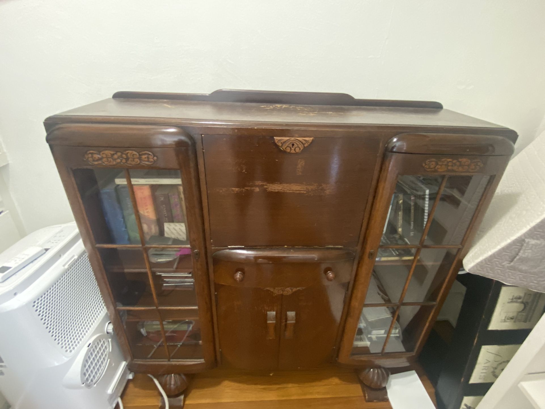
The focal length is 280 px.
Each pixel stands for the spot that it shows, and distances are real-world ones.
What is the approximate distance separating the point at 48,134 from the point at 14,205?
2.24 ft

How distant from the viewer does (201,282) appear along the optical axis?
84cm

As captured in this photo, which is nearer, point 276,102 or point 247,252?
point 247,252

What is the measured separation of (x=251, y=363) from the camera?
3.36ft

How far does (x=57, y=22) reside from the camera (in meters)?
0.86

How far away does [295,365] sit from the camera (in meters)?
1.04

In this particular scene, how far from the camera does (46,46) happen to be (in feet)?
2.90

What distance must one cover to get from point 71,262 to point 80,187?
31cm

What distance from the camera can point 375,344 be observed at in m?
1.05

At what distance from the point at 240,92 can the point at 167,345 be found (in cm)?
91

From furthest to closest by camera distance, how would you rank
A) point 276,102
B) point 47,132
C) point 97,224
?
point 276,102 → point 97,224 → point 47,132

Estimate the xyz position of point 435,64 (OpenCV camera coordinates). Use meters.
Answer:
(0.58, -0.49, 0.98)

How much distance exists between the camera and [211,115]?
718 millimetres

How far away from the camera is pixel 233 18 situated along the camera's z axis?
0.89m

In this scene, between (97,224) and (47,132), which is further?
(97,224)

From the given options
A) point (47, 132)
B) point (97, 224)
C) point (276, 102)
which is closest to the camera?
point (47, 132)

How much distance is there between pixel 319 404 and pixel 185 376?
0.53 m

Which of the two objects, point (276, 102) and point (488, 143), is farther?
point (276, 102)

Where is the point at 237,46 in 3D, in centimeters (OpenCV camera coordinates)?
(-12, -52, 92)

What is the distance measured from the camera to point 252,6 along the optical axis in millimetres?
877

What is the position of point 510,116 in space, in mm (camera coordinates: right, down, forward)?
(925, -341, 1082)

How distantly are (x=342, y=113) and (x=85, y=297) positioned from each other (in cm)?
101

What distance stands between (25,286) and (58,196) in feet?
1.53
